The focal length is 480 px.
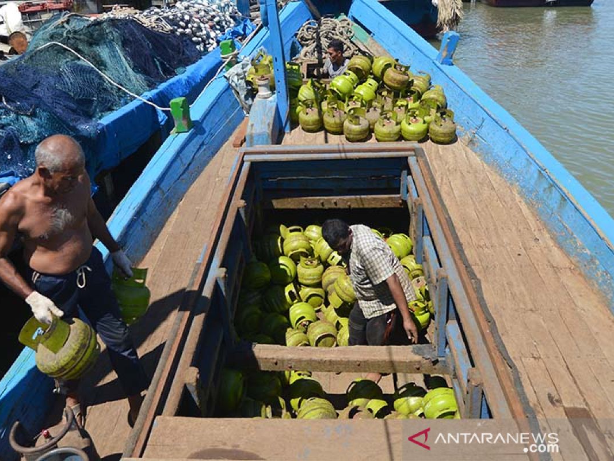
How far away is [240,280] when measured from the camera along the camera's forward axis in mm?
4769

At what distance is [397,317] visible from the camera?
456 centimetres

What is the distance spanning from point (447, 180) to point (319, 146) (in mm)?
1541

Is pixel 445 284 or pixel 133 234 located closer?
pixel 445 284

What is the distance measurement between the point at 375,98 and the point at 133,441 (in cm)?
617

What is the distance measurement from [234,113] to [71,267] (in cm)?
515

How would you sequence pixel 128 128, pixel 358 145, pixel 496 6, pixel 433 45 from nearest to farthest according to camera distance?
pixel 358 145, pixel 128 128, pixel 433 45, pixel 496 6

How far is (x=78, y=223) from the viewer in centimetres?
304

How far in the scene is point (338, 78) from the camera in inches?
300

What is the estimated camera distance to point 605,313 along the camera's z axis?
3.88 metres

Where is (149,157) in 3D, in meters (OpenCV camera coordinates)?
(-3.46, -1.60, 10.58)

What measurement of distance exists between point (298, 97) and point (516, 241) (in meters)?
4.02

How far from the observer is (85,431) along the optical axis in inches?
105

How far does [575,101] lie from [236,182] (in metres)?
14.0

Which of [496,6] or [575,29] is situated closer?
[575,29]

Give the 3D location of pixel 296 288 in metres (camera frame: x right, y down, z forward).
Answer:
(-0.13, 0.67, 5.58)

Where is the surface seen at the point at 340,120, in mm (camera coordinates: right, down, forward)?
(473, -1532, 6773)

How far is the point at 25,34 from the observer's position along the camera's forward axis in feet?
44.4

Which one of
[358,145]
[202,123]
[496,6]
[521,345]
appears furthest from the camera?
[496,6]

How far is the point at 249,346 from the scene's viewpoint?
159 inches

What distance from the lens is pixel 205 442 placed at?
8.23 feet

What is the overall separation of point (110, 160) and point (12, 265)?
630cm
